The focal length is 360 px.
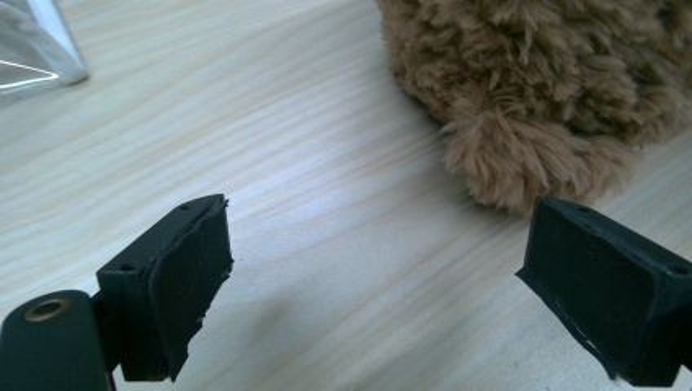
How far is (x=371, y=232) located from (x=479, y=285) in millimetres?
41

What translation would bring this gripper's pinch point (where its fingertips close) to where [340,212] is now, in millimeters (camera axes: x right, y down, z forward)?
(-12, -1, 19)

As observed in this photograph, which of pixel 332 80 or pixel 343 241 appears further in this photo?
pixel 332 80

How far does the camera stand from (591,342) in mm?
70

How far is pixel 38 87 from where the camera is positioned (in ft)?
0.542

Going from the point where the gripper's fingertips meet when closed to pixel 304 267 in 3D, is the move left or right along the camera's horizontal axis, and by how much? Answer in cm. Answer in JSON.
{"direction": "left", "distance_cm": 2.4}

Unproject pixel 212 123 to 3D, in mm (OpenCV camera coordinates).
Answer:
(-58, -32, 155)

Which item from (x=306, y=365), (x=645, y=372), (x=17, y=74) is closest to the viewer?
(x=645, y=372)

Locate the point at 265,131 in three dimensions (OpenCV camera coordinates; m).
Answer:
(-0.035, -0.028, 0.153)

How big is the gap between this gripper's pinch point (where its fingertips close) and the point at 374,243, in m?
0.017

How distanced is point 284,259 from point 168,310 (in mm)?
61

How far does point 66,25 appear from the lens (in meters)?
0.187

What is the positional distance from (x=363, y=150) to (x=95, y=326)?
11.2 cm

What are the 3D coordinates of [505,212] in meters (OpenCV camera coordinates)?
(0.060, 0.006, 0.133)

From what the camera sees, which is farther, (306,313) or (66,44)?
(66,44)

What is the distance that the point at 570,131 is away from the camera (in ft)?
0.364

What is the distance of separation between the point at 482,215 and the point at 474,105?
0.136 ft

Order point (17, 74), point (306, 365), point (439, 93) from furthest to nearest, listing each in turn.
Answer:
1. point (17, 74)
2. point (439, 93)
3. point (306, 365)

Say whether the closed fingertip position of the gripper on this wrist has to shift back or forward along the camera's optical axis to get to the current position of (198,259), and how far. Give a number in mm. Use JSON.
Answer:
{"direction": "back", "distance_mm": 39}

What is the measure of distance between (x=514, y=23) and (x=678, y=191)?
104 mm

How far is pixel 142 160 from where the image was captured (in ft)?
0.475

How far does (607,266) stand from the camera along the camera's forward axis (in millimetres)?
65

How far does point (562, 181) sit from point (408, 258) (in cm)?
5.4

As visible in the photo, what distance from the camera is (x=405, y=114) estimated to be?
0.516 ft

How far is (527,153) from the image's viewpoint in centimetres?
10.9

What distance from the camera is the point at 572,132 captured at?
4.38 inches
